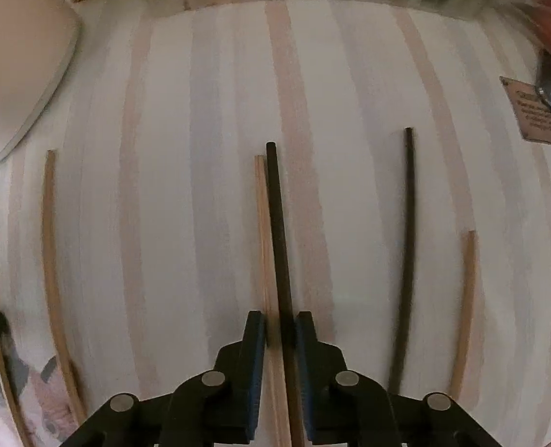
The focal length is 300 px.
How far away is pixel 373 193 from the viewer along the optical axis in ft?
0.507

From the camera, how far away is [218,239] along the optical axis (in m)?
0.151

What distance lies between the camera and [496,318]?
14.5 centimetres

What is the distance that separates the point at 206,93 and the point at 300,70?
58mm

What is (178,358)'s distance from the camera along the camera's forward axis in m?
0.142

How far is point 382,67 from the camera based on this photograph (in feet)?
0.546

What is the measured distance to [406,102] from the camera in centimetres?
16.3

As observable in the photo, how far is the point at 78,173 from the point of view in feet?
0.511

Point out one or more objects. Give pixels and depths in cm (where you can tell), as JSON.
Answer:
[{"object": "pale wooden chopstick", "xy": [264, 245], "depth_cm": 14.9}, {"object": "brown tag", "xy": [533, 114]}]

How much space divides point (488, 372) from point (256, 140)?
205 mm

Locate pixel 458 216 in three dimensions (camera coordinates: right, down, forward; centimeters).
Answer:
(10.8, -0.6, 15.3)

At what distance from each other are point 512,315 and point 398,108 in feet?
0.507

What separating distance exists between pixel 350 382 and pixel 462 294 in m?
0.116

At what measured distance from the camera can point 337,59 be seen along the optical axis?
0.167 m

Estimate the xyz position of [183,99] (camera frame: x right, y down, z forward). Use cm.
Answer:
(-5.4, -7.4, 16.2)
